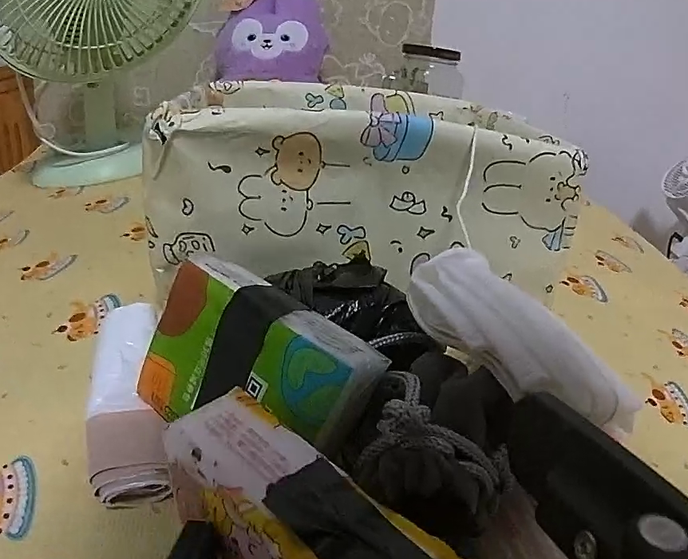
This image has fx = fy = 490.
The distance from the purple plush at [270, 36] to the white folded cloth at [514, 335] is 54.4 centimeters.
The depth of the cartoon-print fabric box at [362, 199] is 20.7 centimeters.
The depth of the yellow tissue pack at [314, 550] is 7.7 centimeters.
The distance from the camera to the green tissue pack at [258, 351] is 13.3 centimeters.
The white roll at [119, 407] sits 15.3 centimeters from the camera.
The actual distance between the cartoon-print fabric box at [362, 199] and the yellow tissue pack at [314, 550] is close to 15.4 centimeters.
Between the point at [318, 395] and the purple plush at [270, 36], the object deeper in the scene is the purple plush at [270, 36].
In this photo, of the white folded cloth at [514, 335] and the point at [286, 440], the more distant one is the white folded cloth at [514, 335].
